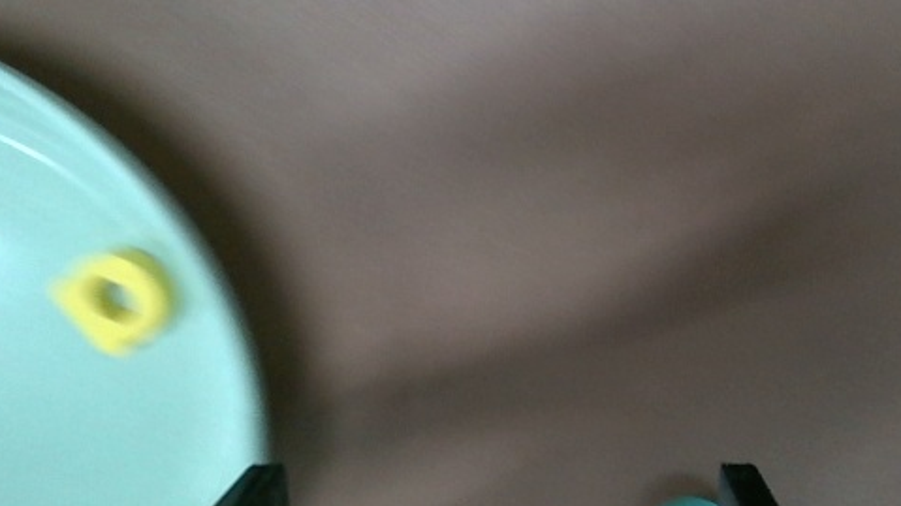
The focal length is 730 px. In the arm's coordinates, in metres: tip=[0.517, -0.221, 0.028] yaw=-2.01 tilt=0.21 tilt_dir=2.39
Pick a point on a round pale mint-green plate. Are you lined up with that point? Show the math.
Round pale mint-green plate: pixel (87, 458)
Where the gripper would land: (521, 396)
Offset right in the picture ≈ -0.122 m
Offset up in the picture ≈ -0.016 m
Picture right, in the arm's axes = (cos(yaw), sin(yaw)) = (cos(-2.01), sin(-2.01)) = (-0.425, -0.905)
Picture up, in the arm's axes = (-sin(yaw), cos(yaw)) = (0.905, -0.425)
Move = offset right × picture right + offset up × picture up = -0.122 × (-0.425, -0.905) + (-0.016) × (0.905, -0.425) = (0.037, 0.117) m
Target = tip + move = (0.517, -0.221) + (0.037, 0.117) = (0.554, -0.104) m
Distance to move = √(0.037² + 0.117²) = 0.123 m
Lined up (within 0.02 m)? 0.123 ≥ 0.02, so no
